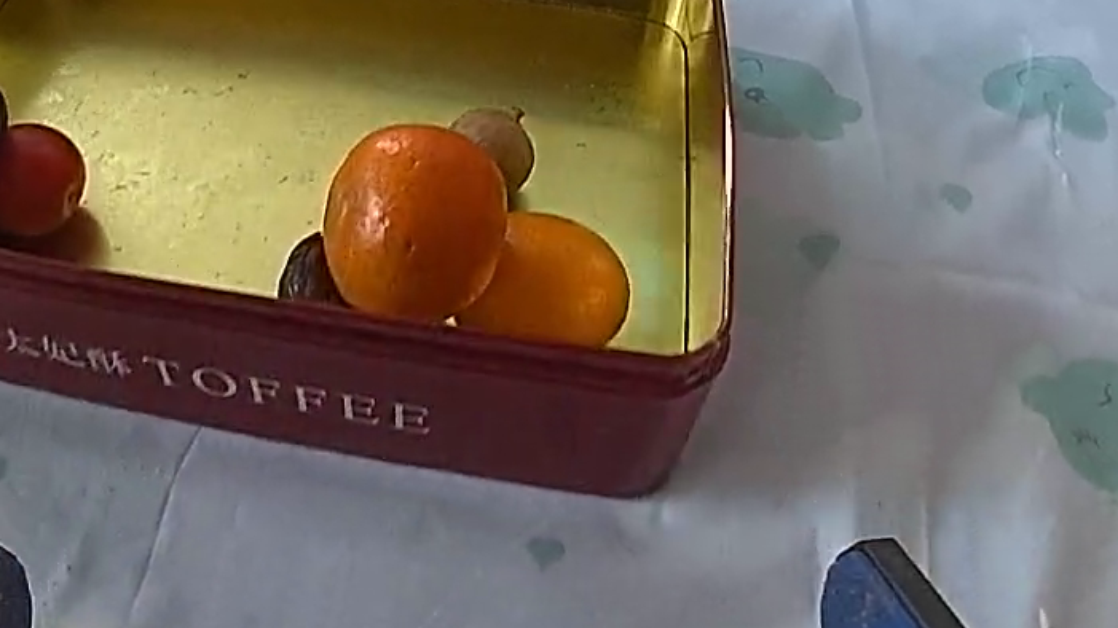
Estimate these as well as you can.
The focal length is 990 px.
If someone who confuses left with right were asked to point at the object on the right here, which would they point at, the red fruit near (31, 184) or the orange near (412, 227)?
the red fruit
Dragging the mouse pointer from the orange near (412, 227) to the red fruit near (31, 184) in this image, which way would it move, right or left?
left
